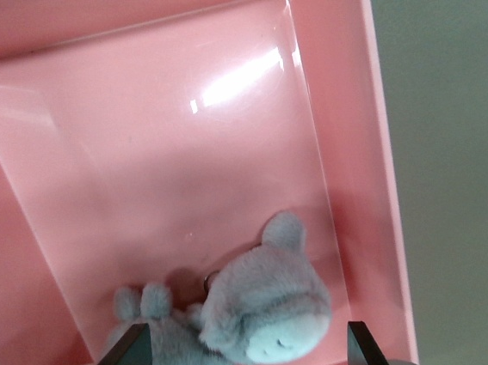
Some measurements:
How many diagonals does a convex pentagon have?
A convex pentagon has five diagonals.
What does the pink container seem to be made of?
Shiny plastic
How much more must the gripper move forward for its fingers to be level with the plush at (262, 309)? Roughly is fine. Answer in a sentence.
Counting only the direction the gripper points, the plush at (262, 309) is ahead of the jaw tips by 3cm.
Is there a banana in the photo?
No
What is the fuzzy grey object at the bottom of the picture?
It is a plush toy that looks like an animal.
